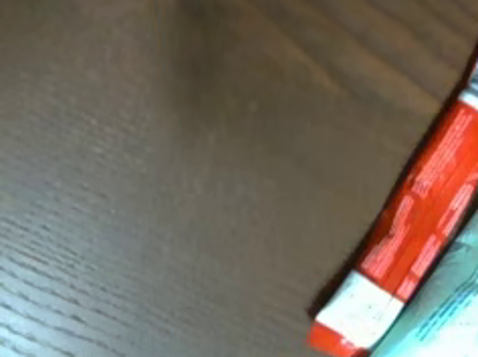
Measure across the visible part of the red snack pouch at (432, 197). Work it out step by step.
True span ≈ 2.8 cm
Endpoints: (403, 180), (462, 215)
Span in pixels = √((462 - 403)² + (215 - 180)²) = 69 px
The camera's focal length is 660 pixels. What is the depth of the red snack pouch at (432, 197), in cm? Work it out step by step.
Distance from the camera = focal length × true span / span in pixels = 660 × 2.8 / 69 = 26.8 cm
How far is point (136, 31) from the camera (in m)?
0.253
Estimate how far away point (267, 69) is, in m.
0.263
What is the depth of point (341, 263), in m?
0.272
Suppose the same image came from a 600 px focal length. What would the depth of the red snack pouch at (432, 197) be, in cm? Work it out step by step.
Distance from the camera = focal length × true span / span in pixels = 600 × 2.8 / 69 = 24.3 cm
